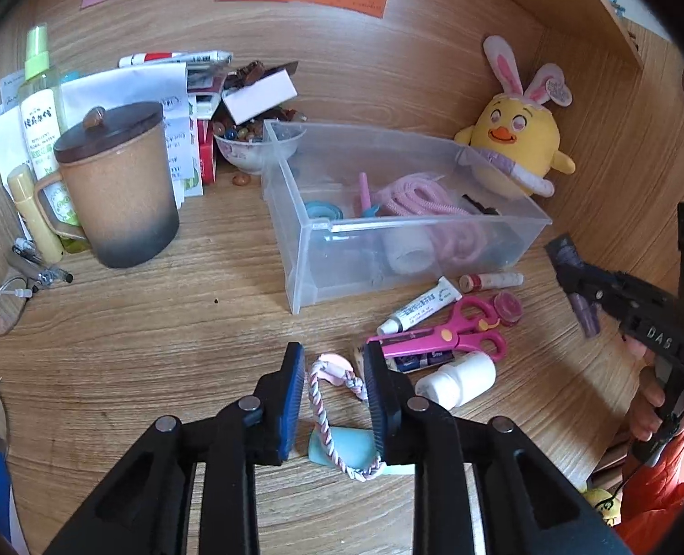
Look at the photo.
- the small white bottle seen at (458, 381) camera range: 14.7 centimeters
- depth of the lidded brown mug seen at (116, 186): 13.1 centimeters
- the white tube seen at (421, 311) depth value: 19.4 centimeters
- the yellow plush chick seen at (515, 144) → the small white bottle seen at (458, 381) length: 35.3 centimeters
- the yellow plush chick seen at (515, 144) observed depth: 31.5 centimeters
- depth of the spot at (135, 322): 15.5 centimeters
